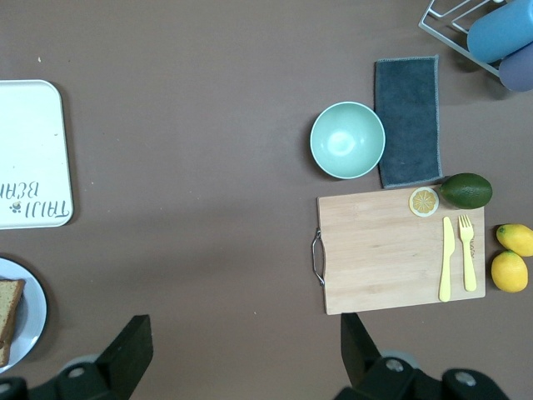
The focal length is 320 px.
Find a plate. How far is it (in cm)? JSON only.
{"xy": [36, 197], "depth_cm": 59.6}
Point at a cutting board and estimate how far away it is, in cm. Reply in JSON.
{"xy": [381, 249], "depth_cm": 62.9}
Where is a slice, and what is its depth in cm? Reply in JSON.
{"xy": [15, 287], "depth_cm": 59.3}
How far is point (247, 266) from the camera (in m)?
0.631
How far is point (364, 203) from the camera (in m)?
0.618
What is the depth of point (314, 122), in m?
0.606
